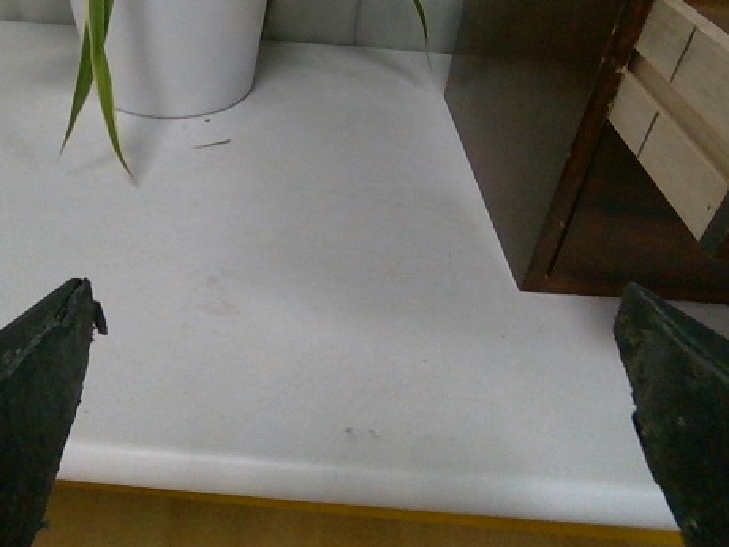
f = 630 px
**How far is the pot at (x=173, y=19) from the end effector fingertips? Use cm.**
approx 38.2 cm

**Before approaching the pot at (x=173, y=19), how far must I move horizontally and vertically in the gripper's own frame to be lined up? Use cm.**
left by 9.3 cm / down by 5.4 cm

